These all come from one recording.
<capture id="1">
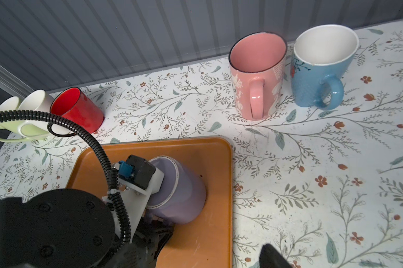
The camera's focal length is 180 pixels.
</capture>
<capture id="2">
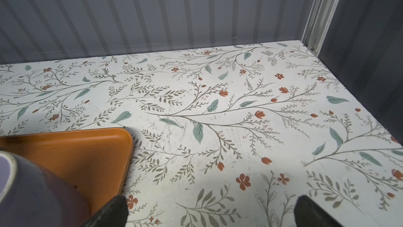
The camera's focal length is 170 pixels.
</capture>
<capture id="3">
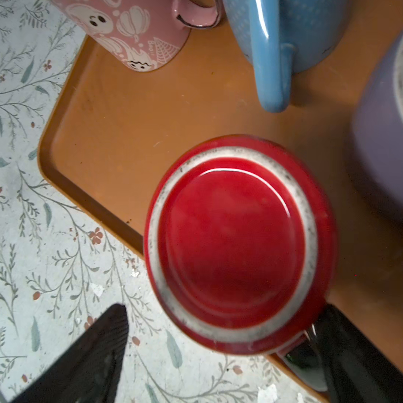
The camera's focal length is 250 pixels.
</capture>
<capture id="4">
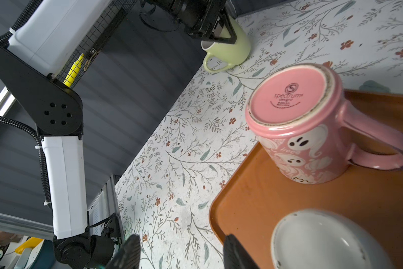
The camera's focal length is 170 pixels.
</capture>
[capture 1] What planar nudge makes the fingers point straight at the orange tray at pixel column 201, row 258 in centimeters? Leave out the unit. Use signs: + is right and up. (+0.7, -17.3)
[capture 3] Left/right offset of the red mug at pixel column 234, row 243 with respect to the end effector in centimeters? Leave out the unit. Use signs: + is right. +0.6
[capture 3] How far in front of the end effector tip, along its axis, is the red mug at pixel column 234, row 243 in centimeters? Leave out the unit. 1.4
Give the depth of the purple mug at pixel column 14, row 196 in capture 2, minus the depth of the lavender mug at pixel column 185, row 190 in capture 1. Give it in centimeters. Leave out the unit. -14.2
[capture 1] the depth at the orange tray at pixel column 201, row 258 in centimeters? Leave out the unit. 27.3
